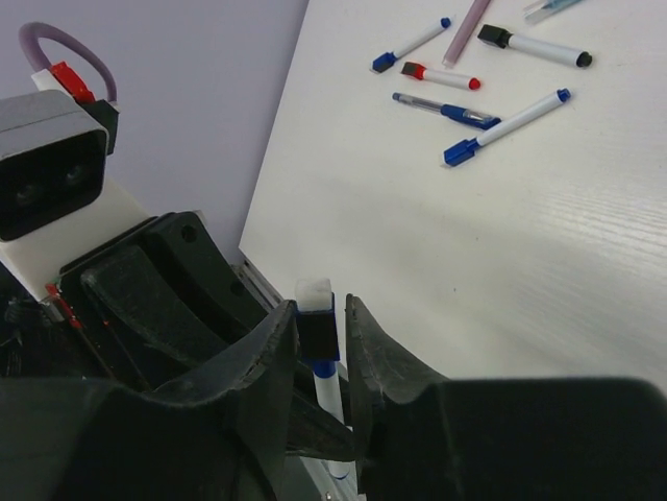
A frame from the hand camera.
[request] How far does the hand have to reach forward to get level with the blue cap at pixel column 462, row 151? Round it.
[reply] 20 cm.
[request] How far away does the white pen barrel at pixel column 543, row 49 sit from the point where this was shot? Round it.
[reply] I'd estimate 29 cm.
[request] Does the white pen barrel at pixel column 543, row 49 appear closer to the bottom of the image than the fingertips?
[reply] No.
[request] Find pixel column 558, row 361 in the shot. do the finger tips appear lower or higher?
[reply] In the shot, the finger tips appear higher than pixel column 558, row 361.
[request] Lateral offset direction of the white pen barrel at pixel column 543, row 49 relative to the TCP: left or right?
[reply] Right, that's it.
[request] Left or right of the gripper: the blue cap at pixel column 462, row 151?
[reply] My answer: right.
